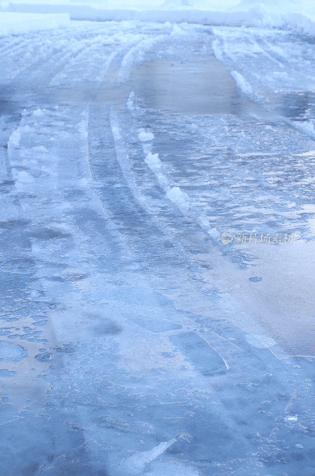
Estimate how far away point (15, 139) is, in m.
5.021
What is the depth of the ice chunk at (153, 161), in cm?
444.1
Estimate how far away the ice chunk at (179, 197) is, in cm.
363.3
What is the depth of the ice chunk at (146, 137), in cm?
512.5
